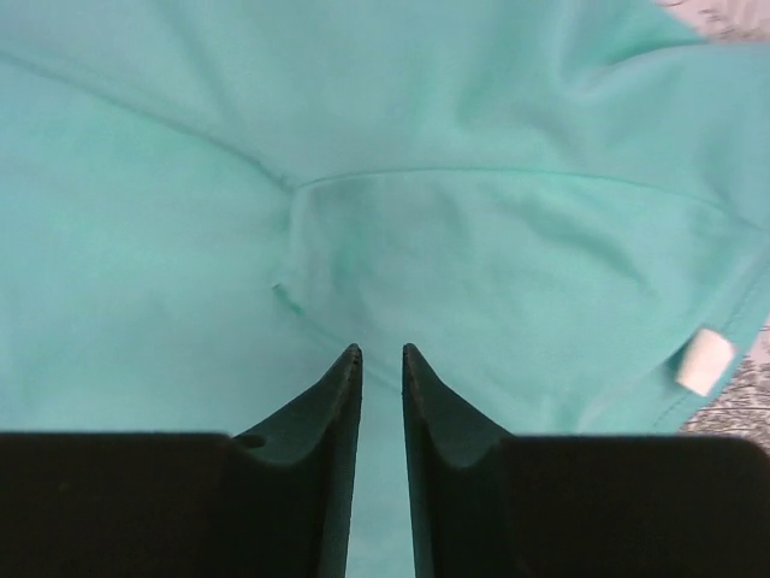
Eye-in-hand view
In the picture, is moving to the small white tag near (710, 354) from the centre a move towards or away from the right edge? Answer in JSON.
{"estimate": "towards"}
Does a leftward nudge carry the cloth near (253, 187) away from the centre or toward the centre of the image? Answer in JSON.
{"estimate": "away from the centre"}
